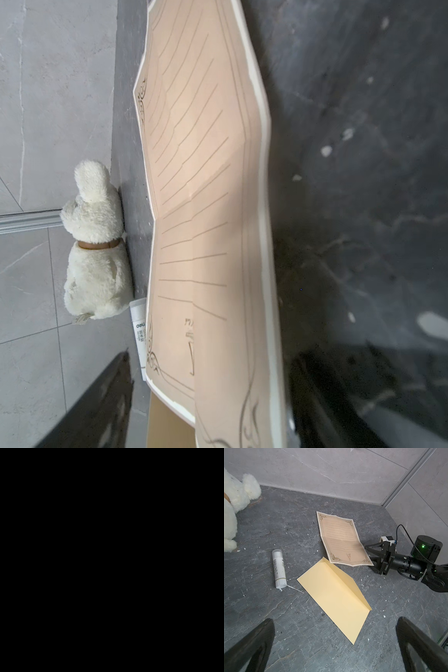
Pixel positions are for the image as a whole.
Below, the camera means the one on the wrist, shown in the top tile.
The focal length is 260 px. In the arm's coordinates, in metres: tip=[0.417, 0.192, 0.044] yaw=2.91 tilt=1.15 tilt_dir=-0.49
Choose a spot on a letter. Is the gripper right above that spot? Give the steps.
Letter: pixel (202, 186)
Going straight down, the gripper lands at: (230, 356)
Offset right in the image ≈ -0.065 m
Offset up in the image ≈ 0.053 m
Image right, in the arm's axes = (cos(yaw), sin(yaw)) = (cos(2.91), sin(2.91)) = (-0.973, 0.230)
Image up, in the arm's axes = (-sin(yaw), cos(yaw)) = (-0.230, -0.973)
Move = offset right · image right + offset up · image up = -0.065 · (-0.973, 0.230) + 0.053 · (-0.230, -0.973) = (0.051, -0.067) m
Goal = tip + move = (0.417, 0.192) + (0.051, -0.067) = (0.468, 0.125) m
Length of the move = √(0.051² + (-0.067)²) = 0.084 m
Lined up (within 0.02 m)? 0.084 ≥ 0.02, so no
